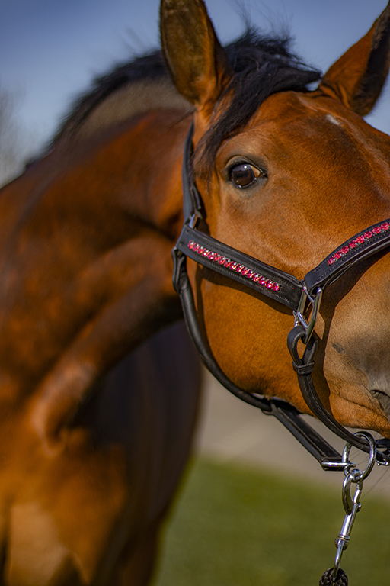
**Question:** Please estimate the real-world length of the silver hardware at [352, 500], taking its longest visible dimension. [centimeters] Return JSON.
**Answer:** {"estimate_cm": 16.8}

**Question:** Estimate depth: the leather strap at [252, 399]. [centimeters] Return JSON.
**Answer:** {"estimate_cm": 89.2}

**Question:** Tell me the distance between the leather strap at [252, 399] and the silver hardware at [352, 500]. [centimeters] Return JSON.
**Answer:** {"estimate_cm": 16.5}

